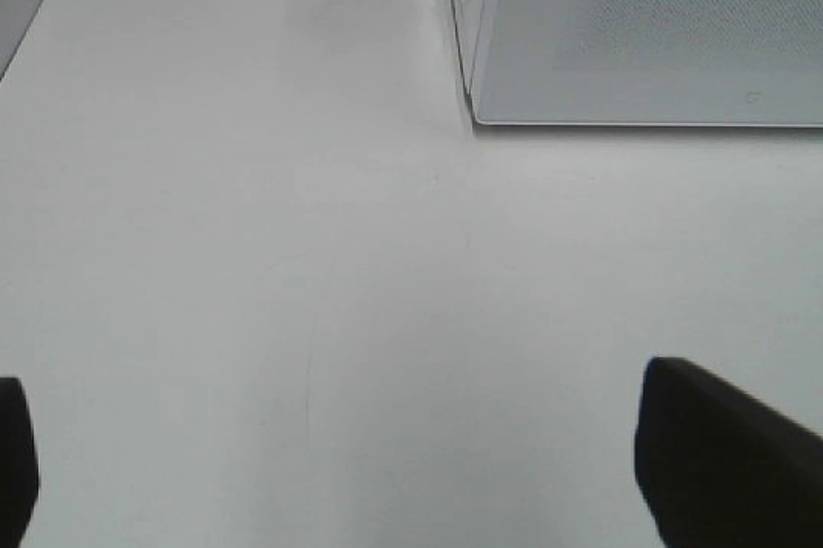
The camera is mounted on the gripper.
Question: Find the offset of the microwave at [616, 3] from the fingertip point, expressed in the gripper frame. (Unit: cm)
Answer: right 17.6; up 3.0; forward 36.6

